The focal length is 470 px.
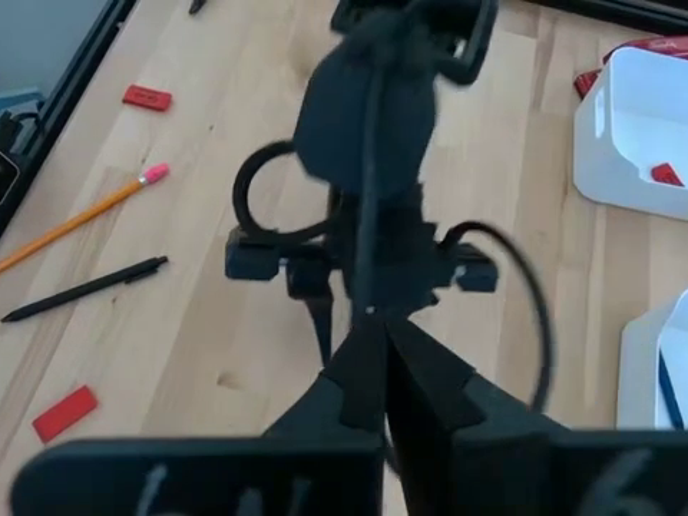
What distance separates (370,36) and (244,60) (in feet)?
1.221

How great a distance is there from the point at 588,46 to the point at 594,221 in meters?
0.244

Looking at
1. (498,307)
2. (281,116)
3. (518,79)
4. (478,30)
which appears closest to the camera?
(478,30)

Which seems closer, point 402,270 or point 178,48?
point 402,270

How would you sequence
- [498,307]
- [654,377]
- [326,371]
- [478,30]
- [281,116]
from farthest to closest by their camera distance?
[281,116] → [498,307] → [654,377] → [478,30] → [326,371]

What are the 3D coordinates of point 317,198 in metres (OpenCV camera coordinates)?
(-0.027, -0.059, 0.466)

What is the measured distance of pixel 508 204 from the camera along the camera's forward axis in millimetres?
482

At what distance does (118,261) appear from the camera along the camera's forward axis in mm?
428

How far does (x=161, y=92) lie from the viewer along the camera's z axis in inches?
19.39

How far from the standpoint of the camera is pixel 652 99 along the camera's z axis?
0.508m

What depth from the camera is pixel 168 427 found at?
0.380 metres

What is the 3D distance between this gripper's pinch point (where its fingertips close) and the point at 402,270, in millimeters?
144

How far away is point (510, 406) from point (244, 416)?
1.174 feet

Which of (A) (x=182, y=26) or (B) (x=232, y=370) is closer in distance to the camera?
(B) (x=232, y=370)

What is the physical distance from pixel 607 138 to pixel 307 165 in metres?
0.348

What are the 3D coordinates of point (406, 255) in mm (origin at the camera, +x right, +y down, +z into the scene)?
(33, -1, 250)

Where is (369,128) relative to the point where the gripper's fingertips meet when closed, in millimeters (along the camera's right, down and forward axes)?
(1, -75, 95)

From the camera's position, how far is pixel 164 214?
0.448m

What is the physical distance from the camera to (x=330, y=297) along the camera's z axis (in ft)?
1.001

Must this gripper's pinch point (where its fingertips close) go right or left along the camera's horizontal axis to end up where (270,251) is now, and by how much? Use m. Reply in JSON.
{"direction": "left", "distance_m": 0.055}

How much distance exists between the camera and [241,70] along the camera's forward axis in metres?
0.517

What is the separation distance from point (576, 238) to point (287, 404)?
329 millimetres

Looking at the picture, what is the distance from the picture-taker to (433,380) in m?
0.074

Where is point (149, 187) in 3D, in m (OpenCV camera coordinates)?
(-0.192, -0.070, 0.457)

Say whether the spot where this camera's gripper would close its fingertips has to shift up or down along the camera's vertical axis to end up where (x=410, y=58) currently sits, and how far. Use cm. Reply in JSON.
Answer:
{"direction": "up", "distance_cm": 10.4}

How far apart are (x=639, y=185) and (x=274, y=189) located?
35.6cm

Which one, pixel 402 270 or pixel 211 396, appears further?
pixel 211 396
